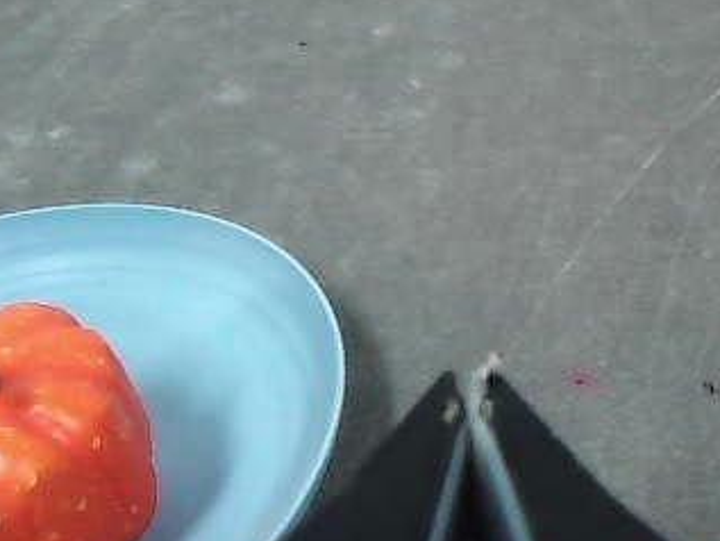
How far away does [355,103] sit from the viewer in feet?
1.47

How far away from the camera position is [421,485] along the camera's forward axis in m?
0.10

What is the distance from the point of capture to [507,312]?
0.33 metres

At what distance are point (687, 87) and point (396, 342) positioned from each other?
0.628 ft

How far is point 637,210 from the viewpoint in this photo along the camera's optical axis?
0.36 metres

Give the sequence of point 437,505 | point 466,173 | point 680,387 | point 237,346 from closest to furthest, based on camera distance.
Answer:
point 437,505 → point 680,387 → point 237,346 → point 466,173

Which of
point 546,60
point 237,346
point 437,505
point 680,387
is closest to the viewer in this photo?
point 437,505

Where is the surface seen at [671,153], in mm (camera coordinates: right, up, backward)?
(120, 45, -384)

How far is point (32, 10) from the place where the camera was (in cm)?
58.2

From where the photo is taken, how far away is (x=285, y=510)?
264 mm

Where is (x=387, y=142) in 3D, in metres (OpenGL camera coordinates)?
(0.011, 0.053, -0.418)

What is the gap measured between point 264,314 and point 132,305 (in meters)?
0.05

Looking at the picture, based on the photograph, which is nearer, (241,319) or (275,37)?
(241,319)

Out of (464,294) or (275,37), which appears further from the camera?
(275,37)

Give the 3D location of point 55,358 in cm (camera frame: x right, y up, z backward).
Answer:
(-7.0, -2.0, -24.9)

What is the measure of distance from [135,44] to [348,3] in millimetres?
110

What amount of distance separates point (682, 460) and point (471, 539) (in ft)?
0.56

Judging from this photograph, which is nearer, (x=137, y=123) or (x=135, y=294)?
(x=135, y=294)

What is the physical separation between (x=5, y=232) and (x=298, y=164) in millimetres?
111

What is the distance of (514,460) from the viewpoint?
0.10 m

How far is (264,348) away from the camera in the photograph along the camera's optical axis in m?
0.32

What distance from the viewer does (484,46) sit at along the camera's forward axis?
477 mm

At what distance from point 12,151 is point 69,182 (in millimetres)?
44
